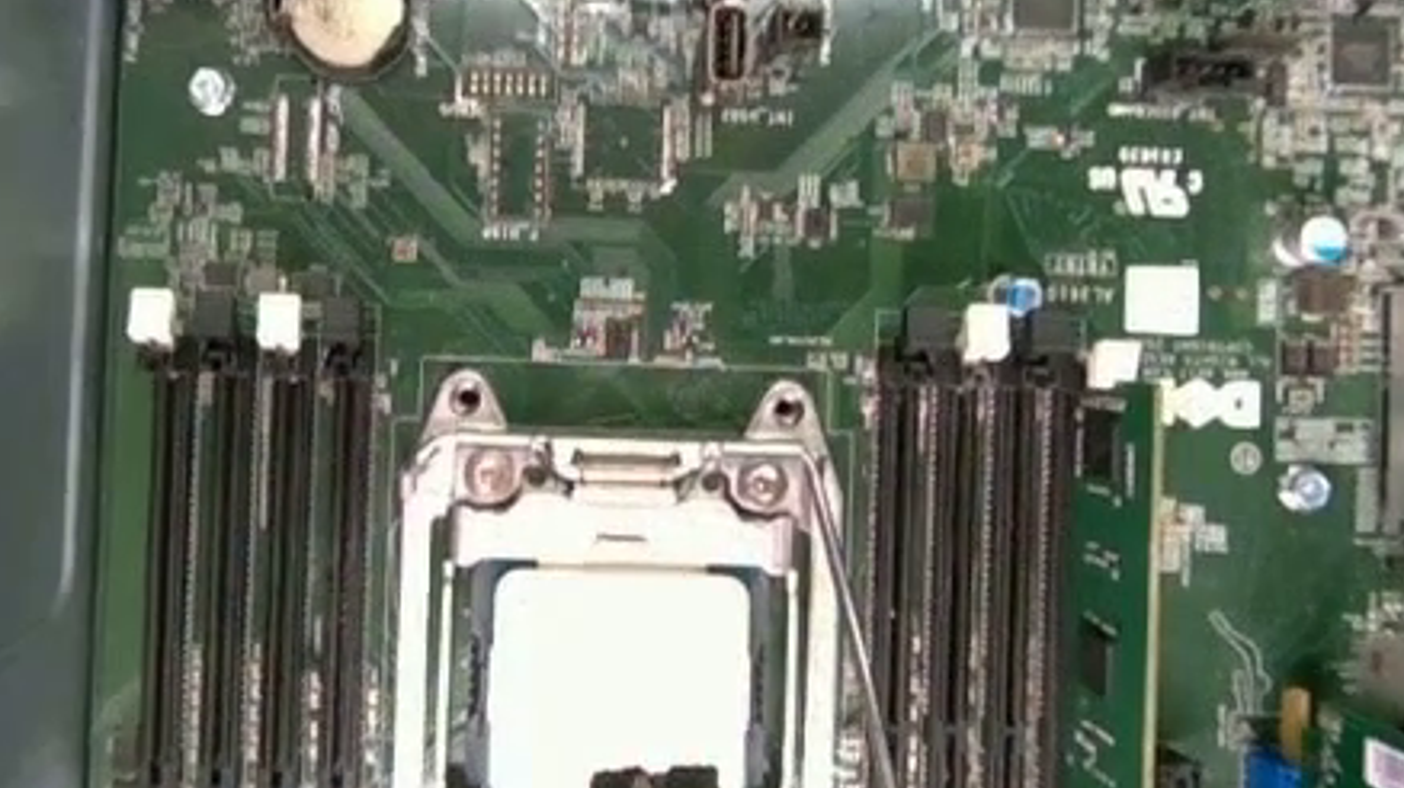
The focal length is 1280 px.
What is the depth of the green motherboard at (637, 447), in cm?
22.6
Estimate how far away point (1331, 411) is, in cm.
22.6
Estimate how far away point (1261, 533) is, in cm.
22.5
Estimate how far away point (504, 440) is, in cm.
21.7
